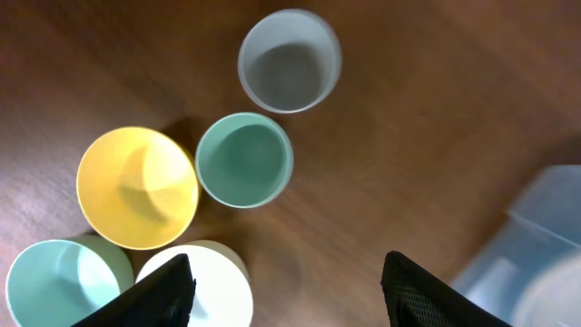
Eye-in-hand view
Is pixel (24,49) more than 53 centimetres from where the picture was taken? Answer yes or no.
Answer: no
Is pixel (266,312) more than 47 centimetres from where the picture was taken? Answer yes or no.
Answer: no
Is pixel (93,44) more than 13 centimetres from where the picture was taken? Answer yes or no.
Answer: yes
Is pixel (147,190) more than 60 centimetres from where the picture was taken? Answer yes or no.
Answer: no
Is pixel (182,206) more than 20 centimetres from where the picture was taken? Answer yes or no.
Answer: yes
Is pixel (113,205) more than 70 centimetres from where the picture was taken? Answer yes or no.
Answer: no
